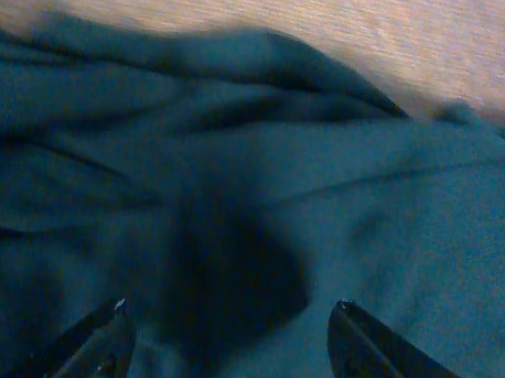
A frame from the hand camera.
Relative to the jaws and in their own frame, the black garment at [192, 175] is 0.6in to the left, 0.5in up and 2.6in forward.
